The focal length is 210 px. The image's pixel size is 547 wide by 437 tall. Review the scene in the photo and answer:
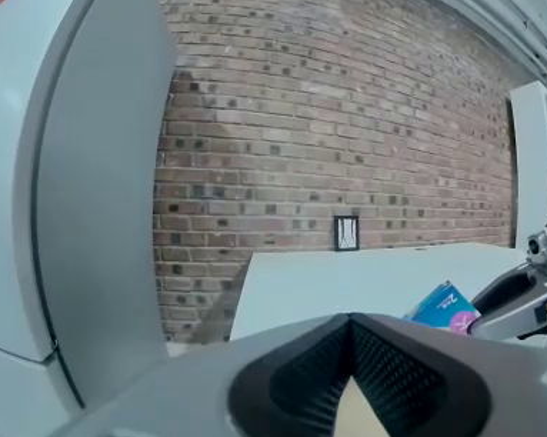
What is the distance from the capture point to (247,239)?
0.867 meters

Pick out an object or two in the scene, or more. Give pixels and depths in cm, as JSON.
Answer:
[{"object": "box", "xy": [446, 306], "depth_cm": 15.8}]

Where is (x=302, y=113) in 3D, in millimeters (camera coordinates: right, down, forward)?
(101, -439, 847)

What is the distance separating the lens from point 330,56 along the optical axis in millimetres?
833

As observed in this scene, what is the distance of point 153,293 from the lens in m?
0.777

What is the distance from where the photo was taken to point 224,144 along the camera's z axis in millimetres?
841

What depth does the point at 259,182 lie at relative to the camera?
2.812 ft

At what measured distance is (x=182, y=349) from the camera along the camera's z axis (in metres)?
0.878

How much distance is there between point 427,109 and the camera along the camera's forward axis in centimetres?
87.2

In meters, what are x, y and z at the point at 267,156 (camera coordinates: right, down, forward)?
(-0.028, -0.244, 0.852)

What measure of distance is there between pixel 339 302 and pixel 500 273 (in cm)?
54.0

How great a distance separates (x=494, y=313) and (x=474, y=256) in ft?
2.604

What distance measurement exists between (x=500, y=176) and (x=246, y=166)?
5.375 ft

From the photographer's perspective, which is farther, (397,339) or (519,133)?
(519,133)

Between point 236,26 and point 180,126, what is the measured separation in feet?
1.693

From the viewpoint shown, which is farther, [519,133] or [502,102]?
[502,102]

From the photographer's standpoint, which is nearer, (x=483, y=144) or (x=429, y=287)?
(x=429, y=287)

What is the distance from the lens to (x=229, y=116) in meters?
0.835
